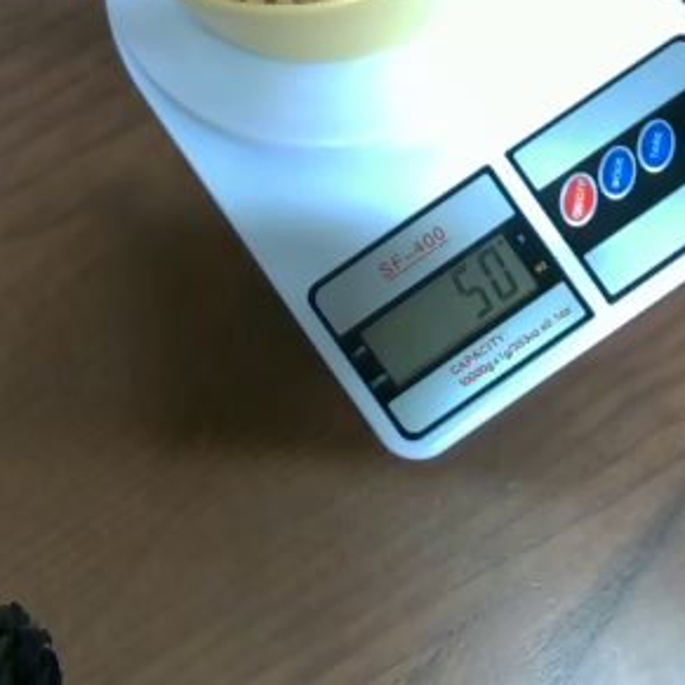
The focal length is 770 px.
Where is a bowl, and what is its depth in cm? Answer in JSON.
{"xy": [340, 29], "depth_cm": 18.8}
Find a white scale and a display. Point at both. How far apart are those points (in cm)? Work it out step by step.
White scale: pixel (481, 184), depth ≈ 22.8 cm
Display: pixel (486, 283), depth ≈ 22.8 cm
Offset across the image ≈ 3.0 cm
Depth offset = 22.8 − 22.8 = 0.0 cm
Distance = √(offset across the image² + depth offset²) = √(3.0² + 0.0²) = 3.0 cm
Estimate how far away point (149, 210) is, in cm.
25.6
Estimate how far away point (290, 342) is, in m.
0.248
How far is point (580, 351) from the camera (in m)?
0.229
